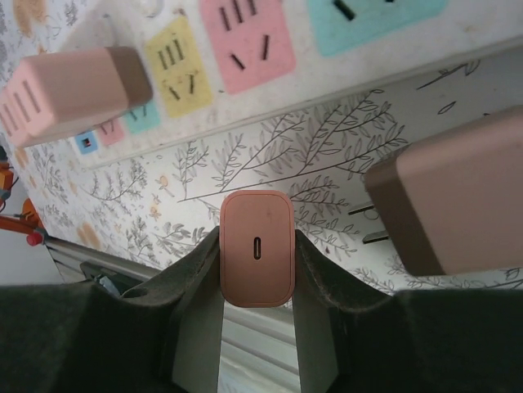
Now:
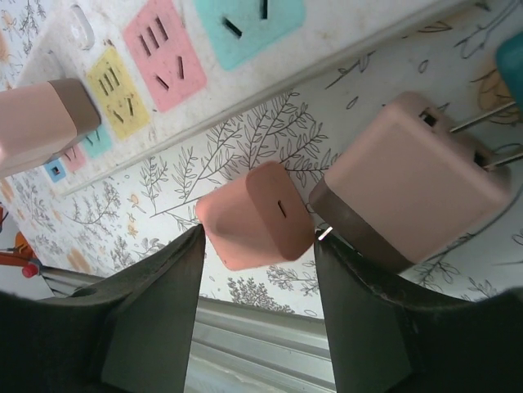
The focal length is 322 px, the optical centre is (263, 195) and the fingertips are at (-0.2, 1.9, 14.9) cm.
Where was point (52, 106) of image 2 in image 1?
[108, 74]
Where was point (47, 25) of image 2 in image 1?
out of view
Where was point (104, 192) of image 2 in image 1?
[130, 170]
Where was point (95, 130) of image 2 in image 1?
[142, 105]
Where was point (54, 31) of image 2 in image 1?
out of view
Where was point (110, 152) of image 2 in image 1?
[156, 130]
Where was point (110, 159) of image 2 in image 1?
[154, 137]
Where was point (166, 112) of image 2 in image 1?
[235, 94]
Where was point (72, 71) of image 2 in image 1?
[128, 39]
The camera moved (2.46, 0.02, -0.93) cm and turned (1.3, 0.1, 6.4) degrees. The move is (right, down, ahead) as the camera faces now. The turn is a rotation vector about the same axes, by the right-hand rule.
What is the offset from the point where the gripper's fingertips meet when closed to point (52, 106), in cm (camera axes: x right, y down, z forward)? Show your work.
Match in image 1: (108, 74)
Lens distortion: small
Without the rotation = (108, 74) rotated by (-1.3, -0.1, -6.4) degrees = (96, 100)
Disparity in x = 96 − 52 = 44 px
Pixels from centre = 96 − 263 = -167 px
Depth = (focal length × move right − pixels from centre × move ahead) / disparity = (322 × 2.46 − (-167) × (-0.93)) / 44 = (792.12 − 155.31) / 44 = 636.81 / 44 = 14.5 cm
Right of the camera = (x − centre x) × depth / focal length = (52 − 263) × 14.5 / 322 = -9.5 cm
Down from the camera = (y − centre y) × depth / focal length = (106 − 195) × 14.5 / 322 = -4.0 cm
From the fingertips = (right, down, depth) − fingertips = (-9.5, -4.0, 14.5) − (-0.2, 1.9, 14.9) = (-9.3, -5.9, -0.4) cm
Between the fingers? no
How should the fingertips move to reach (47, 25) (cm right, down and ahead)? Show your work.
Match in image 1: out of view, so can't triangulate
Depth by eye ≈ 15.2 cm
Right of the camera = (x − centre x) × depth / focal length = (47 − 263) × 15.2 / 322 = -10.2 cm
Down from the camera = (y − centre y) × depth / focal length = (25 − 195) × 15.2 / 322 = -8.0 cm
From the fingertips = (right, down, depth) − fingertips = (-10.2, -8.0, 15.2) − (-0.2, 1.9, 14.9) = (-10.0, -9.9, 0.3) cm
Between the fingers? no
